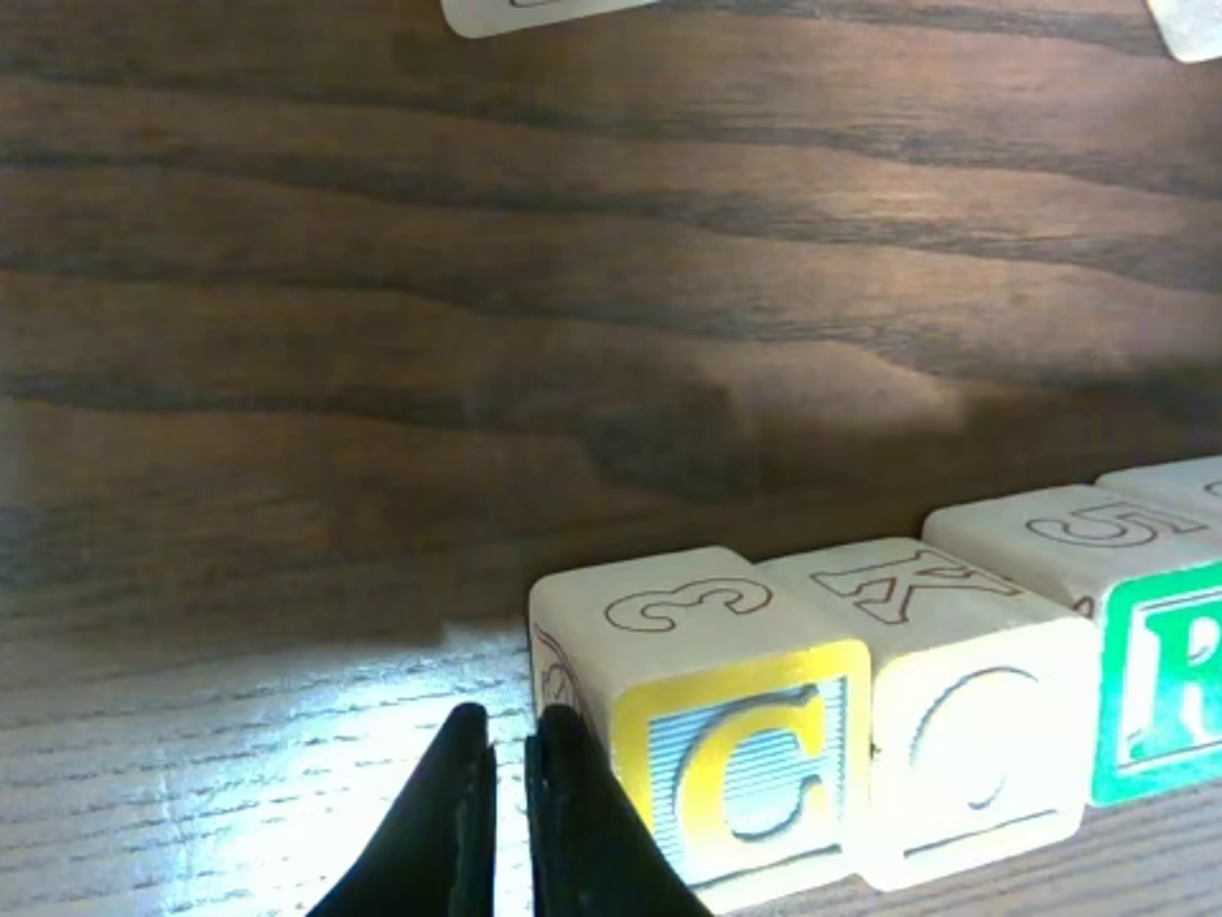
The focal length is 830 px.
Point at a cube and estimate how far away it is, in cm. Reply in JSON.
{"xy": [986, 653], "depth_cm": 9.0}
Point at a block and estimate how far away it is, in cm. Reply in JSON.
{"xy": [714, 676], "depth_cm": 8.3}
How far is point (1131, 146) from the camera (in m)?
0.118
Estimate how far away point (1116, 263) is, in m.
0.122
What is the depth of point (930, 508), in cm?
12.3
